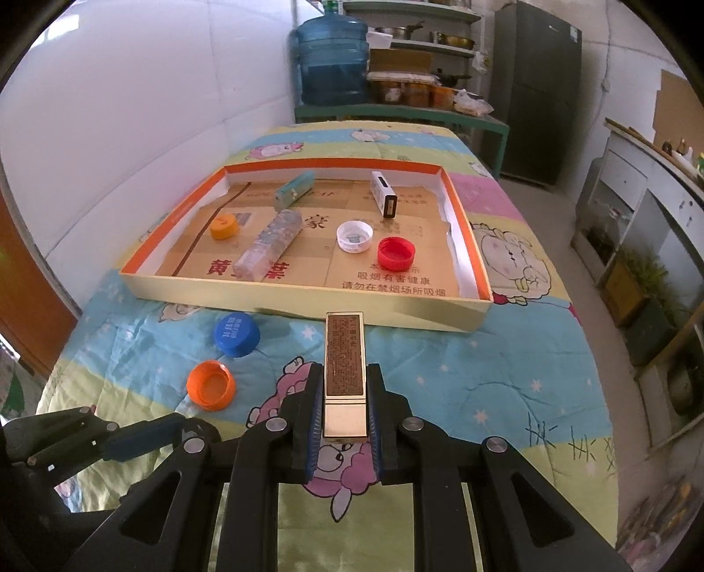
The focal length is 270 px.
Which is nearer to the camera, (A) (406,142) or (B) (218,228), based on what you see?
(B) (218,228)

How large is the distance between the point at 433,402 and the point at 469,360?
40 millimetres

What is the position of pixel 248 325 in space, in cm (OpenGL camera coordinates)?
(-6.3, -1.6, -16.7)

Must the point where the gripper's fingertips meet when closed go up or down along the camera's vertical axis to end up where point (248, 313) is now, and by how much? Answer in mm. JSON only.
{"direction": "up", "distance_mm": 28}

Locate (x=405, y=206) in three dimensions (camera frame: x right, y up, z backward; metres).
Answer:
(0.063, 0.102, -0.276)

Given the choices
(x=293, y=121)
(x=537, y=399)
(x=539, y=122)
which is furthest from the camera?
(x=539, y=122)

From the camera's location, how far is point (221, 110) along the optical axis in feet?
1.359

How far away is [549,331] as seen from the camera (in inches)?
6.71

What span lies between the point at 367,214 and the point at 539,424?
0.772ft

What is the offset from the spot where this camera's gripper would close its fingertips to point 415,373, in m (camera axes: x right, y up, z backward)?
(0.040, -0.007, -0.027)

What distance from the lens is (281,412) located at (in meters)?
0.088

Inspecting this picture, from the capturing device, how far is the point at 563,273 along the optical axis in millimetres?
967

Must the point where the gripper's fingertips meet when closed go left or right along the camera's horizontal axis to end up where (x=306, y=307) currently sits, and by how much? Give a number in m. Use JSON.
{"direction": "left", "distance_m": 0.027}

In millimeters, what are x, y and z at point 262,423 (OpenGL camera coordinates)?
(-27, -39, -78)

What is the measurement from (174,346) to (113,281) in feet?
0.519

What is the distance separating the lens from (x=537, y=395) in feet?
0.455

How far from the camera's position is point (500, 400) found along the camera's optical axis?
140mm

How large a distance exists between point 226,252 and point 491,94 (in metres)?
2.195

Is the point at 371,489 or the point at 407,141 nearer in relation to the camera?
the point at 371,489

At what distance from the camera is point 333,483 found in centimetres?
11.6

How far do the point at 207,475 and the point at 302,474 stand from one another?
0.028 meters

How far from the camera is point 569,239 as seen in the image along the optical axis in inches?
45.14

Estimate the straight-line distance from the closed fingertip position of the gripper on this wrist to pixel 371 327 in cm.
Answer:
5.4

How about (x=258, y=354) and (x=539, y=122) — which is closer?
(x=258, y=354)

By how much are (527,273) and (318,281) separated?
0.626 ft

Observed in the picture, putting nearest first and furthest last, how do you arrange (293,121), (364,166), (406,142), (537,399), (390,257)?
1. (537,399)
2. (390,257)
3. (364,166)
4. (406,142)
5. (293,121)

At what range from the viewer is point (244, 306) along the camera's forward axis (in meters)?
0.183
